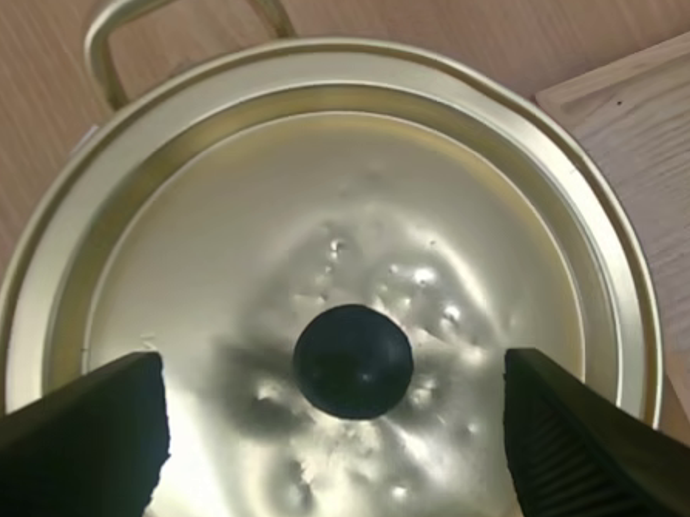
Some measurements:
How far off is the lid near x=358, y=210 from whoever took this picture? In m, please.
The camera is 0.163m from the lid near x=358, y=210.

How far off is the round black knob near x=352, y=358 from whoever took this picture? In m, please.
The camera is 0.138m from the round black knob near x=352, y=358.

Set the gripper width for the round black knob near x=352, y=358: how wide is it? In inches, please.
My estimate is 1.1in.

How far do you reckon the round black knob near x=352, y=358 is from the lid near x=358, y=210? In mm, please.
43mm

